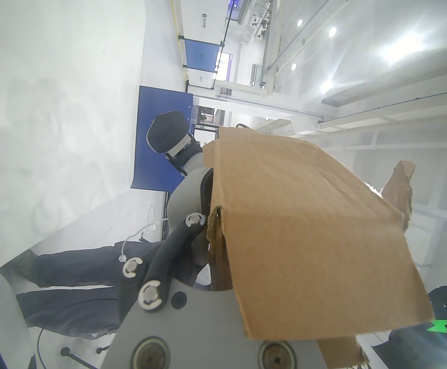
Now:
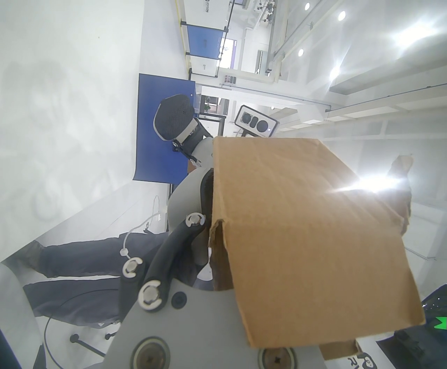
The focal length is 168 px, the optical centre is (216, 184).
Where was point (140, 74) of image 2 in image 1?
[140, 87]
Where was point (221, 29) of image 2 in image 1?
[218, 43]
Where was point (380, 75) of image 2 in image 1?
[370, 88]
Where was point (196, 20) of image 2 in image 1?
[193, 35]
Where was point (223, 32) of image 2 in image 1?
[219, 46]
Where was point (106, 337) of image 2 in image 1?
[97, 351]
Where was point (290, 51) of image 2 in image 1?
[283, 65]
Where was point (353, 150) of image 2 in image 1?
[346, 160]
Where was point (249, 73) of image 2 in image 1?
[244, 86]
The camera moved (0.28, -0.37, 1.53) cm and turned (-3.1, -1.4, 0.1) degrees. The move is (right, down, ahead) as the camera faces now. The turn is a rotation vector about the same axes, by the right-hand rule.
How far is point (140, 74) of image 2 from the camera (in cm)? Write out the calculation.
In image 1: (140, 87)
Lens distortion: small
Without the rotation = (140, 87) rotated by (3.1, 1.4, -0.1) degrees = (142, 76)
Disparity in x = 142 - 140 = 2 px, too small to triangulate
Depth ≈ 57.7 cm
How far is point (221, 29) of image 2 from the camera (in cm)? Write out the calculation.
In image 1: (218, 43)
Lens distortion: too large to triangulate
Depth ≈ 357.5 cm
